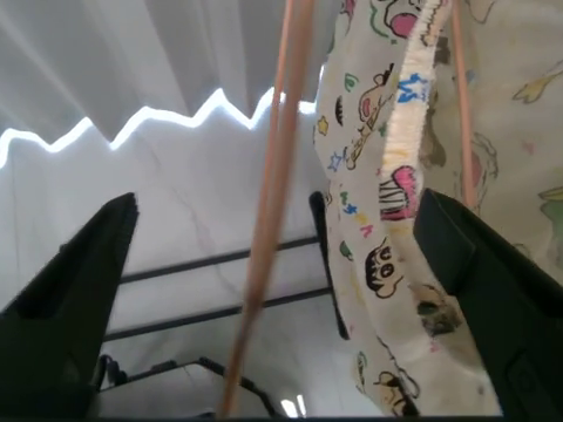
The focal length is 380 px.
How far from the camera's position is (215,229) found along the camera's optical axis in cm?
108.6

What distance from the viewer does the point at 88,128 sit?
1.083 meters

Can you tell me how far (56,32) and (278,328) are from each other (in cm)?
88.1

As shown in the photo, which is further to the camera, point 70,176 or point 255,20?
point 70,176

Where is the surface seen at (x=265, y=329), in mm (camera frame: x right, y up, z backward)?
(-46, -327, -1045)

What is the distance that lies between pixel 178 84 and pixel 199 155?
21.5 cm

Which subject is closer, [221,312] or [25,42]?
[25,42]

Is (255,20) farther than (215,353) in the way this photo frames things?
No

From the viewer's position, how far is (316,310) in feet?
3.498

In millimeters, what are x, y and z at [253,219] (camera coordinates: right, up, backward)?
(-82, -25, -1101)

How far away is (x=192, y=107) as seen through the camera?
3.583 feet

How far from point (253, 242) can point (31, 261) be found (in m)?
0.639

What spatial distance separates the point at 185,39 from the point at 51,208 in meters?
0.622

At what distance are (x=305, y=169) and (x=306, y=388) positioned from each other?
1.990 feet

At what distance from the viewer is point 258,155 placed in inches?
44.46

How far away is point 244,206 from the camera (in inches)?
43.45

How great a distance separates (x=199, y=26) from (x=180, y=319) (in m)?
0.749

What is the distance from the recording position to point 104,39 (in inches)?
31.77

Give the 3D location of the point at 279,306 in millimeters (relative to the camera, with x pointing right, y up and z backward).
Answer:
(-7, -265, -1060)

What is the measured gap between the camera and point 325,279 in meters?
1.077

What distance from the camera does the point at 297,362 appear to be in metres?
1.034
